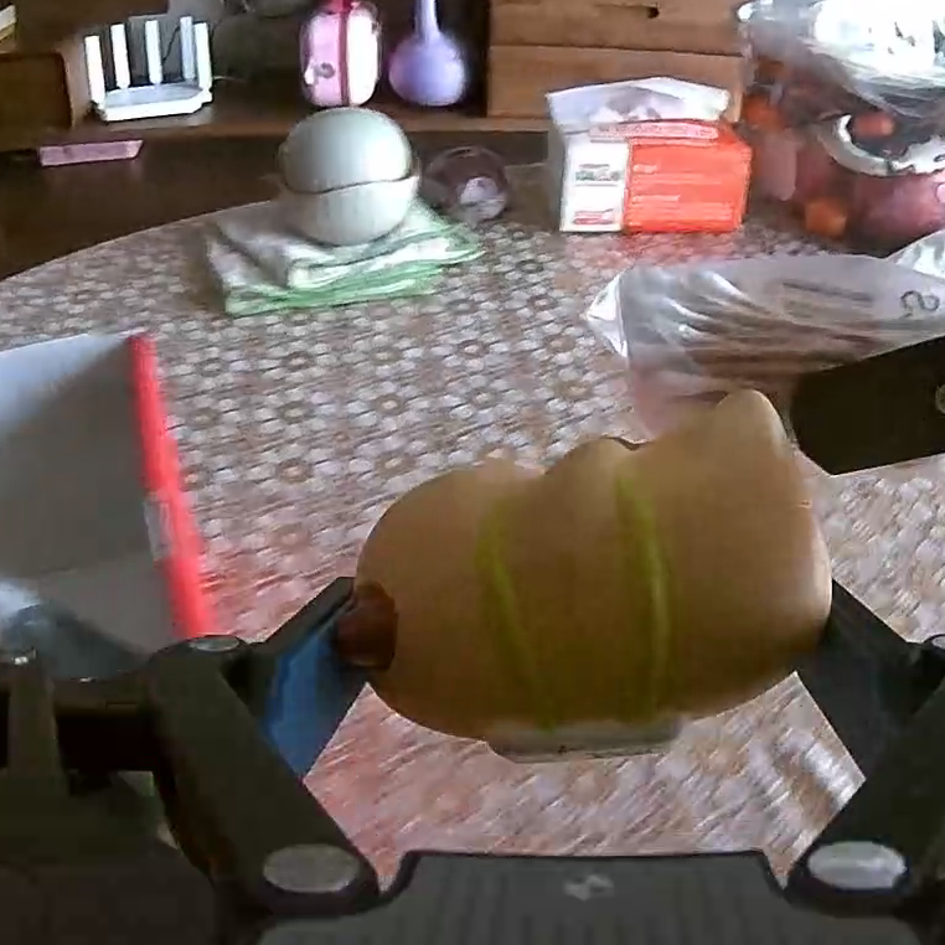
Query: Suppose the image is mirrored across its vertical midline. Is the tan toy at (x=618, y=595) then right or left of centre?
Result: Left
Query: Which way should the tan toy be pushed to move it toward the nearest side edge of the photo, left or right?
Result: Right
